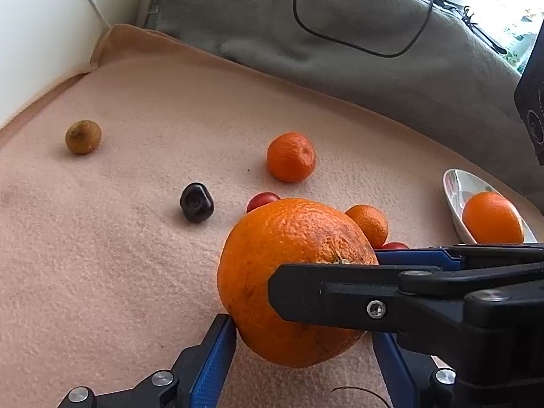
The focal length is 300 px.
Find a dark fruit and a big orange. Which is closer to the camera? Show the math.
Dark fruit: at (197, 204), depth ≈ 17.4 cm
Big orange: at (287, 230), depth ≈ 11.2 cm
Comparison: 11.2 < 17.4
Closer to the camera: big orange
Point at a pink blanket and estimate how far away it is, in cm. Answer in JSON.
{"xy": [64, 270], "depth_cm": 12.5}
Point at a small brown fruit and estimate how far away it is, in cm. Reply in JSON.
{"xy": [83, 137], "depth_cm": 16.8}
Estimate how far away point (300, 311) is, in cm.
9.2
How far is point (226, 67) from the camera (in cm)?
32.6
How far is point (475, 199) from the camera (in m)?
0.27
